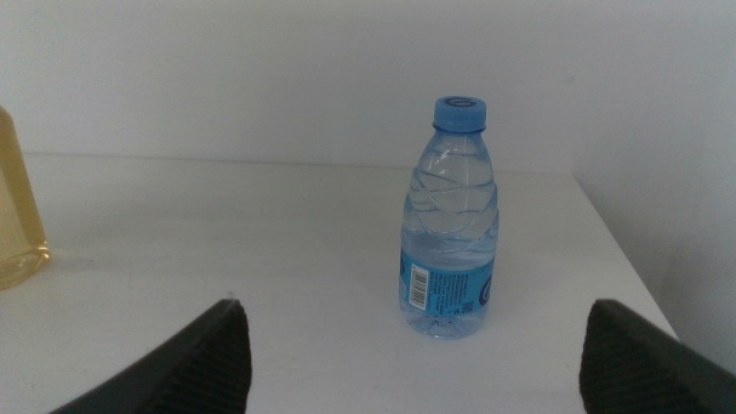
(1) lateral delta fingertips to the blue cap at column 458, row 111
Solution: About 36 mm right, I think.
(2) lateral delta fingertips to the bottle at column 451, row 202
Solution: About 34 mm right, I think.
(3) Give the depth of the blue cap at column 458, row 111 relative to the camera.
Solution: 326 mm, roughly.
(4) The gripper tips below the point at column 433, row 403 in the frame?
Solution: No.
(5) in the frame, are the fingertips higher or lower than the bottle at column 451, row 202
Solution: In the frame, the fingertips appear lower than the bottle at column 451, row 202.
